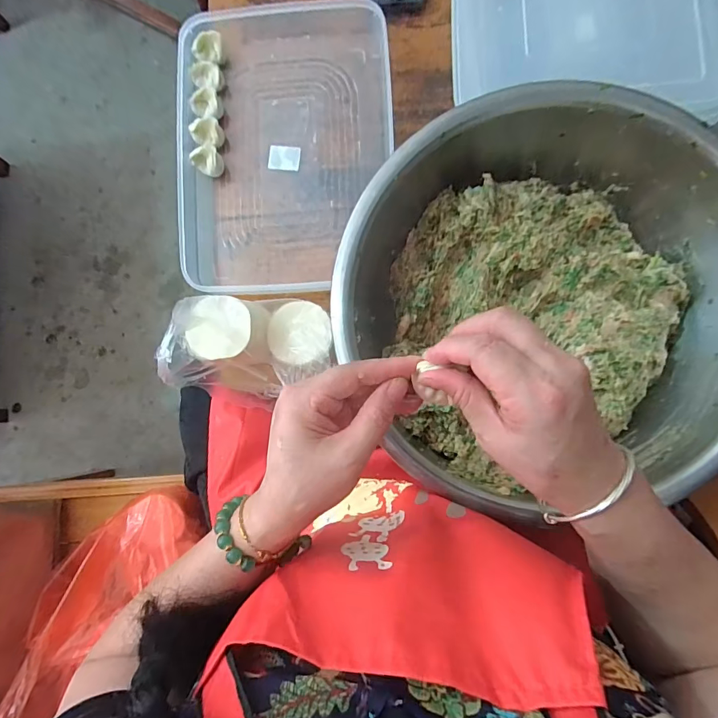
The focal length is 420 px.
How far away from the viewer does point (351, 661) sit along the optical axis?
19.4 cm

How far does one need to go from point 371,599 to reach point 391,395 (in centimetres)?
12.1

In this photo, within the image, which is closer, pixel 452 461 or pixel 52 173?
pixel 452 461

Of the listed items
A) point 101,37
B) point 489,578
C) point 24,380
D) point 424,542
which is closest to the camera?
point 489,578

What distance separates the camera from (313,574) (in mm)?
264

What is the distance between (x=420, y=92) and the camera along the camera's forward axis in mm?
581

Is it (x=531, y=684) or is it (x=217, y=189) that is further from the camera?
(x=217, y=189)

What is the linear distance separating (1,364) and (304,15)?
3.510ft

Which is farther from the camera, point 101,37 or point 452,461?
point 101,37

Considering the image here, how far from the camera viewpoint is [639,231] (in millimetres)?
489

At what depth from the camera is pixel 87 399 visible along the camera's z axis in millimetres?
1056

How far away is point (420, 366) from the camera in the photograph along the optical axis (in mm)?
266

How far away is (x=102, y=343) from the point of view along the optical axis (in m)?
1.096

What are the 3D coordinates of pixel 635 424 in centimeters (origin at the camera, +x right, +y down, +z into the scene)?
(29.3, 7.3, 45.1)

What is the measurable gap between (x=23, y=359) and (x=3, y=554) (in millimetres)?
716

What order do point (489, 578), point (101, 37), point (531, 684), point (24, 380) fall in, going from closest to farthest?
1. point (531, 684)
2. point (489, 578)
3. point (24, 380)
4. point (101, 37)

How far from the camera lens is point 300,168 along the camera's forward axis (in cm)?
55.3

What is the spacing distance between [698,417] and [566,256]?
0.643 feet

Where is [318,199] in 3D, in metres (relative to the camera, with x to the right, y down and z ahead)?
(-0.052, -0.192, 0.544)

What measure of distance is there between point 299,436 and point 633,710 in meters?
0.213

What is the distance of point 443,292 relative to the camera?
0.475 metres

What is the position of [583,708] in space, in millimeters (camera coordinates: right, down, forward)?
(101, 159, 178)

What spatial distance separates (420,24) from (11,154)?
1.218 metres
